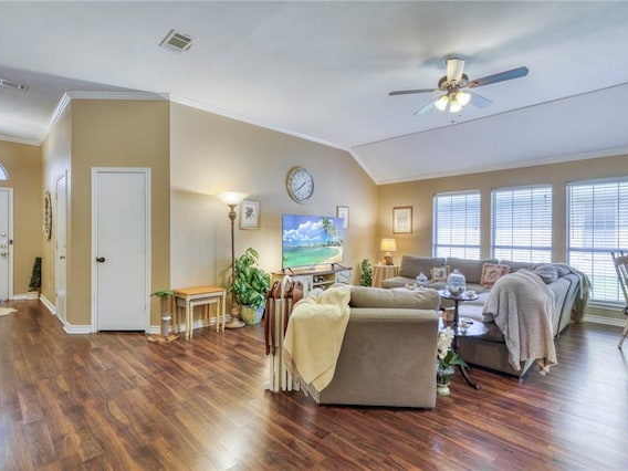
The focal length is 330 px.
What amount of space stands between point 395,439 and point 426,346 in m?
0.63

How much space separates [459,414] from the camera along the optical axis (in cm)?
236

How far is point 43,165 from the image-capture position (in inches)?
247

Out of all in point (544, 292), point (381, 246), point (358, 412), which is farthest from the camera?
point (381, 246)

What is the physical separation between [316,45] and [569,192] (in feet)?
15.3

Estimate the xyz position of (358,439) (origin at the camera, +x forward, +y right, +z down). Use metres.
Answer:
(2.08, 0.29, 1.30)

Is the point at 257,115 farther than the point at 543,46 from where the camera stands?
Yes

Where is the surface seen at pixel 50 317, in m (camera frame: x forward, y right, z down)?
(5.04, -3.95, 1.24)

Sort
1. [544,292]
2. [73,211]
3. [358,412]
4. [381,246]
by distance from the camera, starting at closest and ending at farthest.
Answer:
[358,412] → [544,292] → [73,211] → [381,246]

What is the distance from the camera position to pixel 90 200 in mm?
4260

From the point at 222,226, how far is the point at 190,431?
305 cm

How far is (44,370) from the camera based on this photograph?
10.4 feet

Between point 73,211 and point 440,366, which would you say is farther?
point 73,211

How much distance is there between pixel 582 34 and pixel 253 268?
14.4ft

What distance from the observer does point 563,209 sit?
17.0 feet

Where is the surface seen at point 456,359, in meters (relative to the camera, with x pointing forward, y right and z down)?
(2.70, 1.18, 1.03)

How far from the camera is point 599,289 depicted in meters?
4.87

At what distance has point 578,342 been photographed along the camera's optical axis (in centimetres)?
392

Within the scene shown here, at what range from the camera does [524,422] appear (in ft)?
7.36

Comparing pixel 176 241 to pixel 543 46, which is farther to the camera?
pixel 176 241

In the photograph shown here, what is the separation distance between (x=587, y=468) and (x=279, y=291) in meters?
2.21

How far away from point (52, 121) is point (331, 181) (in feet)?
15.2

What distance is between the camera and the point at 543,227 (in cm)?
539
